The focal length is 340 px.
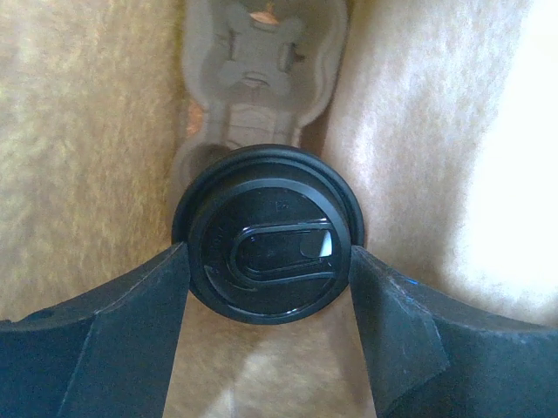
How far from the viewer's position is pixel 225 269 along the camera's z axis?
0.403 ft

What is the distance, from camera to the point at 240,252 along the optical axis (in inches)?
4.87

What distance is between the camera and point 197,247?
119mm
